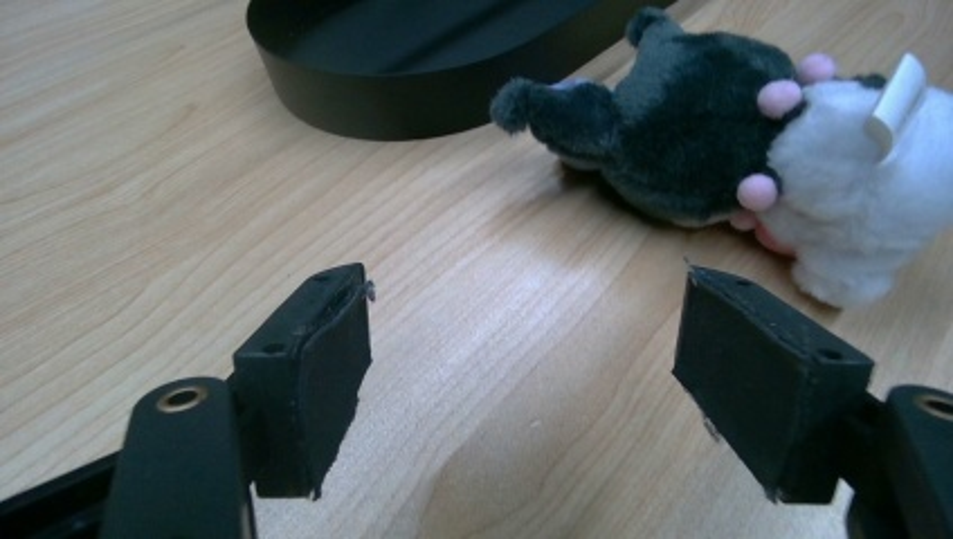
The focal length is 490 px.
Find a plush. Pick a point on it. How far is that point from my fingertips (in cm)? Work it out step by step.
Where the fingertips would meet: at (518, 302), depth ≈ 11.4 cm
Plush: at (727, 138), depth ≈ 13.8 cm
Ahead = object depth - fingertip depth = 13.8 - 11.4 = 2.4 cm
Right of the fingertips ≈ 6.2 cm
Down from the fingertips ≈ -4.5 cm
Distance = sqrt(ahead^2 + right^2 + down^2) = sqrt(2.4^2 + 6.2^2 + (-4.5)^2) = 8.0 cm
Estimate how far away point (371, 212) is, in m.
0.185
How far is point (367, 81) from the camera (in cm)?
19.2
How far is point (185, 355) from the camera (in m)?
0.153
